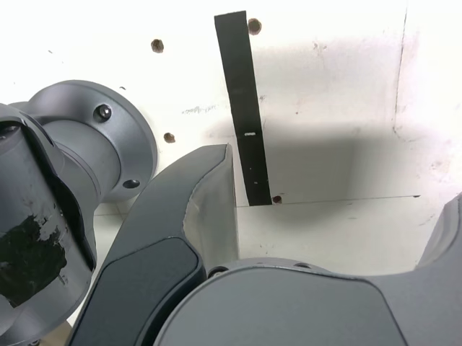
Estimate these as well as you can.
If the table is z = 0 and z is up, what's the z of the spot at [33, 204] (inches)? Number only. 4.0
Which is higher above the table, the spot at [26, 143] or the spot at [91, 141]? spot at [26, 143]
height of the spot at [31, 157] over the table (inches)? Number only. 3.6
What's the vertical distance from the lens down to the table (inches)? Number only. 7.7
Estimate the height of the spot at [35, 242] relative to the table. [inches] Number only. 4.3
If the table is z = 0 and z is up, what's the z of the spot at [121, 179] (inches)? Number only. 0.8
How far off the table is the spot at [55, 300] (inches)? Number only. 4.5
